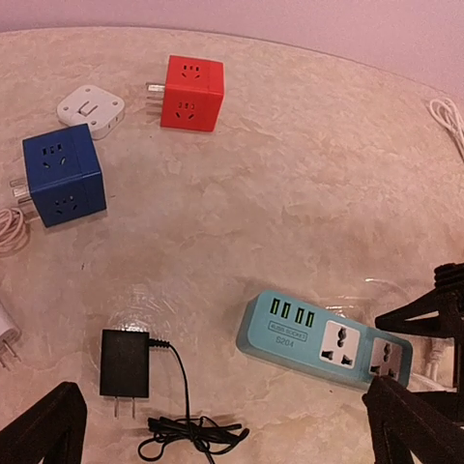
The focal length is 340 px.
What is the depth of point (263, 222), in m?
0.326
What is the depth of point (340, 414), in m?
0.257
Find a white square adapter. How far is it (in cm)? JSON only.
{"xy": [94, 106], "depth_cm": 32.7}
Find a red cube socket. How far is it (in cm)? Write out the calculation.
Position in the image: (194, 81)
Edges: (164, 90), (223, 98)
Size in the image = sqrt((223 - 164)**2 + (98 - 90)**2) = 60 px
True size ~ 5.7 cm
Distance = focal length * true size / size in the image = 340 * 5.7 / 60 = 32.3 cm
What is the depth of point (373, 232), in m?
0.354
